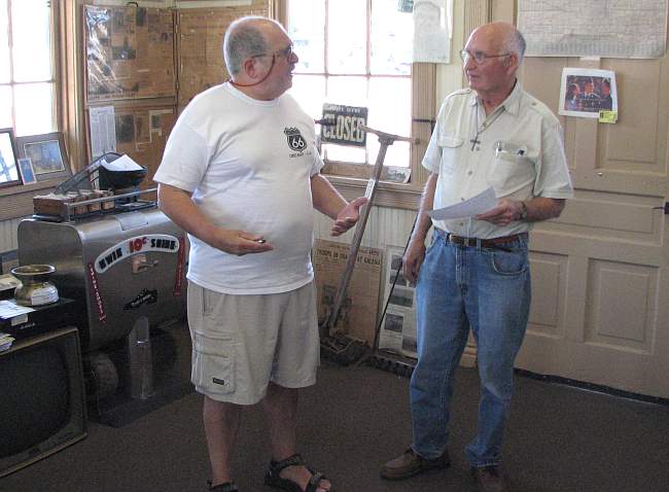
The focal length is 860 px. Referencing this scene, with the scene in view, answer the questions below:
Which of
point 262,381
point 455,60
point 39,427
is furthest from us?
point 455,60

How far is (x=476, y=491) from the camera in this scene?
2.81 metres

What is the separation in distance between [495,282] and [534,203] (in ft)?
0.86

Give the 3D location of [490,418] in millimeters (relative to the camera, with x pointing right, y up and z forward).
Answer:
(491, -543, 2701)

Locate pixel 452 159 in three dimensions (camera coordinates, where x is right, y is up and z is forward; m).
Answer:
(0.36, 0.27, 2.62)

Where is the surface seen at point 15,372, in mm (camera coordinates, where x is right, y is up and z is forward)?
(-1092, -432, 2941)

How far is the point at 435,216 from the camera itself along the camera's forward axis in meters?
2.46

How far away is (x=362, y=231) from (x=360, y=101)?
2.04 ft

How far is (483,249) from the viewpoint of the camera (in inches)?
101

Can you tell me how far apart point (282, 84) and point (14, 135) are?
1933 millimetres

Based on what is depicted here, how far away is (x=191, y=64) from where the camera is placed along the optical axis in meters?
4.50

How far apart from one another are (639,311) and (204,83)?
2.43 metres

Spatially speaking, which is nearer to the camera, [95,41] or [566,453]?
[566,453]

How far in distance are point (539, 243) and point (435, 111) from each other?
2.40 feet

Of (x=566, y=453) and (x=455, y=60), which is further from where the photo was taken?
(x=455, y=60)

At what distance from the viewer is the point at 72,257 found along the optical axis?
333 cm

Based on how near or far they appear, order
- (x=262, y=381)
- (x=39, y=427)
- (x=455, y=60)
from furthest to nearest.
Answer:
(x=455, y=60)
(x=39, y=427)
(x=262, y=381)

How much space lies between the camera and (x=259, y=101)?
242 cm

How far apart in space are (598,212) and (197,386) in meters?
1.86

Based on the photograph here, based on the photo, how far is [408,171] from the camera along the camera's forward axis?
13.0ft

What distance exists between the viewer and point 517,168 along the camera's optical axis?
2510mm

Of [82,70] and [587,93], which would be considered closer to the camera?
[587,93]

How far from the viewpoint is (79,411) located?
3.20 m
